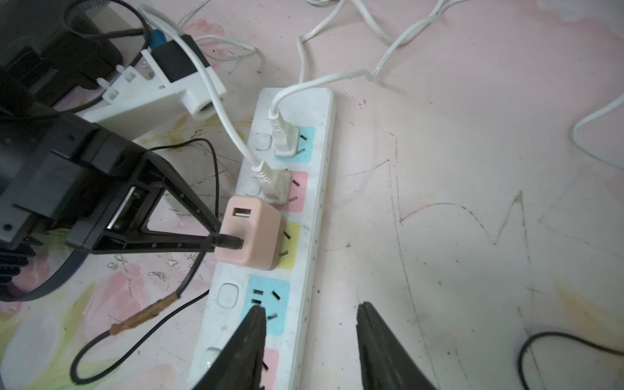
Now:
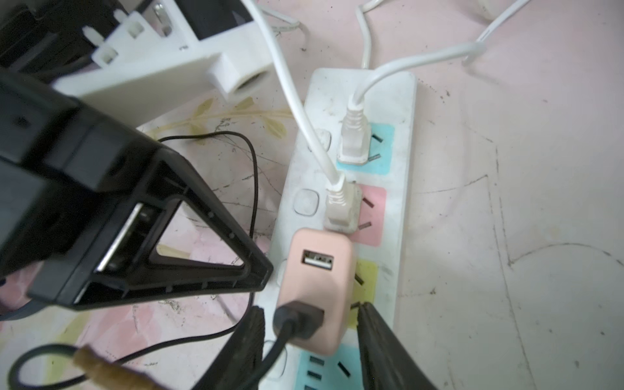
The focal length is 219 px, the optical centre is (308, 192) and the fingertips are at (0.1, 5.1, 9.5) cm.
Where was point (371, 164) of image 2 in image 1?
[299, 156]
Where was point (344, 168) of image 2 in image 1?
[279, 160]
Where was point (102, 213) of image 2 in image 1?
[110, 192]
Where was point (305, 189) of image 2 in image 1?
[252, 177]
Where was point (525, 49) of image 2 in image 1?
[420, 66]
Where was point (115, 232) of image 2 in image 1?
[118, 204]
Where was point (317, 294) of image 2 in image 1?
[240, 231]
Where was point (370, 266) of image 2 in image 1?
[295, 226]
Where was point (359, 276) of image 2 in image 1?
[287, 233]
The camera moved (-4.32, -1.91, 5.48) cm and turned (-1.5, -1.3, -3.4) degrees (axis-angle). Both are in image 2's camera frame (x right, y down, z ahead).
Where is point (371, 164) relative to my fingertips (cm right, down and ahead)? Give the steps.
In image 1: (299, 156)
Lens distortion: small
Without the rotation = (299, 156) rotated by (1.5, 1.3, 3.4) degrees = (306, 150)
Parallax in x = 306 - 371 = -65 px
Pixels from centre = 306 - 308 = -2 px
Depth = (focal length * move right - pixels from centre * move ahead) / parallax = (219 * (-4.32) - (-2) * 5.48) / (-65) = (-946.08 - (-10.96)) / (-65) = -935.12 / (-65) = 14.4 cm
Right of the camera: about 4.2 cm
Down from the camera: about -1.7 cm
From the fingertips = (right, down, depth) - fingertips = (4.2, -1.7, 14.4) - (0.1, 5.1, 9.5) = (4.1, -6.8, 4.9) cm
Is that point where the fingertips would close? no
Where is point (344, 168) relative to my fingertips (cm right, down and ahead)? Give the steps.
In image 1: (279, 160)
Lens distortion: small
Without the rotation = (279, 160) rotated by (1.5, 1.3, 3.4) degrees = (286, 153)
Parallax in x = 286 - 344 = -58 px
Pixels from centre = 286 - 308 = -22 px
Depth = (focal length * move right - pixels from centre * move ahead) / parallax = (219 * (-4.32) - (-22) * 5.48) / (-58) = (-946.08 - (-120.56)) / (-58) = -825.52 / (-58) = 14.2 cm
Right of the camera: about 2.3 cm
Down from the camera: about -1.4 cm
From the fingertips = (right, down, depth) - fingertips = (2.3, -1.4, 14.2) - (0.1, 5.1, 9.5) = (2.2, -6.5, 4.7) cm
Is that point where the fingertips would close? no
